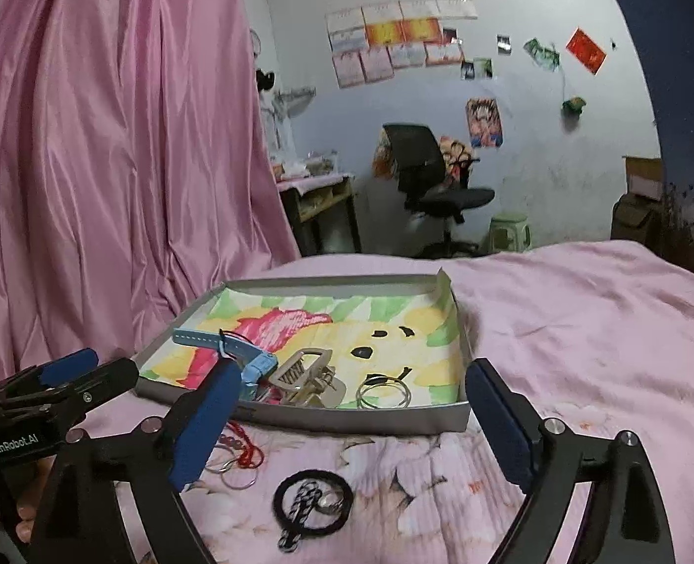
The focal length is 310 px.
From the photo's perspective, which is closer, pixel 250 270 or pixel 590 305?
pixel 590 305

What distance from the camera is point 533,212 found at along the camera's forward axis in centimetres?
193.0

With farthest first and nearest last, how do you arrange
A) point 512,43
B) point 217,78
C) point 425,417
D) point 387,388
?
point 512,43 > point 217,78 > point 387,388 > point 425,417

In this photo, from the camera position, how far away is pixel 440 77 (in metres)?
1.74

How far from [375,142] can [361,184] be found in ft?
1.09

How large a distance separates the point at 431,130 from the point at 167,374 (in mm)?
2147

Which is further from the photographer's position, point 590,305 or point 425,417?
point 590,305

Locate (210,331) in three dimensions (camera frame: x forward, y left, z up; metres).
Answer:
(0.392, 0.191, -0.069)

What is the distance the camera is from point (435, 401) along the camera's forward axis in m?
0.24

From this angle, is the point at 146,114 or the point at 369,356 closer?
the point at 369,356

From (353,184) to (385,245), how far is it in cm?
51.9

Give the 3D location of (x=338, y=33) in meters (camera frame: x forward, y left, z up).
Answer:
(1.737, 0.067, 1.870)

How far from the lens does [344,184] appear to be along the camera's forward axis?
200.7cm

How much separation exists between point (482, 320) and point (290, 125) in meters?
2.23

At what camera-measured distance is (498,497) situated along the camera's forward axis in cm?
13.3

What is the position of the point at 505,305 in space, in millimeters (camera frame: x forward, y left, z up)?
(361, -208, -32)

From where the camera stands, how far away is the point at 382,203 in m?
2.17

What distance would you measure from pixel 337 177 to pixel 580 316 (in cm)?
149.6

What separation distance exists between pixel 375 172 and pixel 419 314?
1910 millimetres

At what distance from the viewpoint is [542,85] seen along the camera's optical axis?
5.090 ft

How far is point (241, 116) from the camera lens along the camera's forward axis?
1058 millimetres

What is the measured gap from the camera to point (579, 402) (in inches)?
7.34

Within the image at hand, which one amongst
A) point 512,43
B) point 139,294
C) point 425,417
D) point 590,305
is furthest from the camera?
point 512,43
